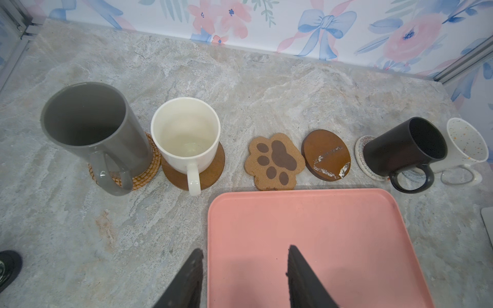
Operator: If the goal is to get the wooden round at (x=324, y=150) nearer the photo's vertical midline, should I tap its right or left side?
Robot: right
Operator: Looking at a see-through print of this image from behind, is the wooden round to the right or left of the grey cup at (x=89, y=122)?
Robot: left
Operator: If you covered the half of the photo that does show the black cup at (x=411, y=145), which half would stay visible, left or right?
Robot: left
